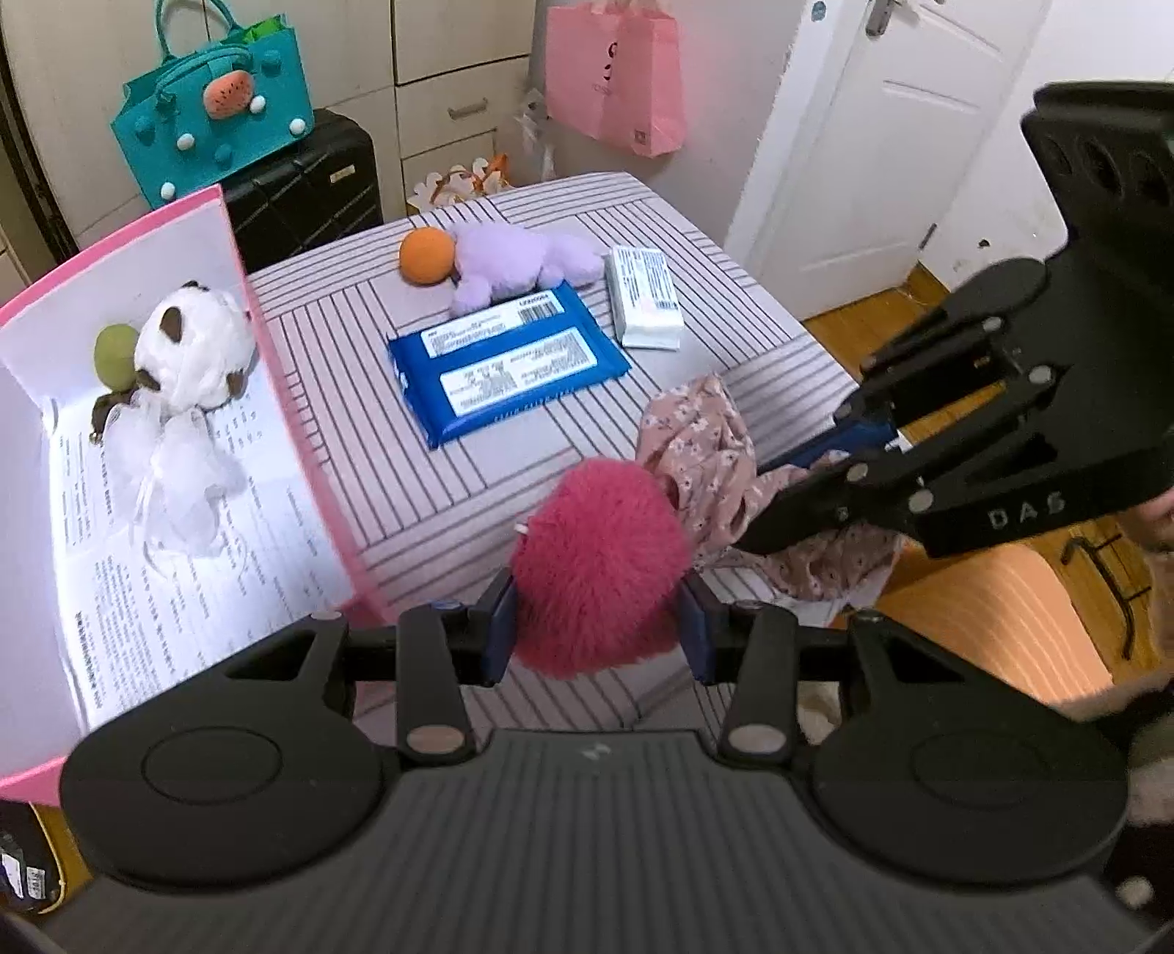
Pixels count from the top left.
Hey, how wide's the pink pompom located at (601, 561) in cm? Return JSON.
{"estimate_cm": 5.0}

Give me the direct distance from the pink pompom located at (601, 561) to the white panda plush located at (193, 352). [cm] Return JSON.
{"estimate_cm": 26.3}

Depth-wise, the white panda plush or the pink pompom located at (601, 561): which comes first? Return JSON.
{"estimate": "pink pompom"}

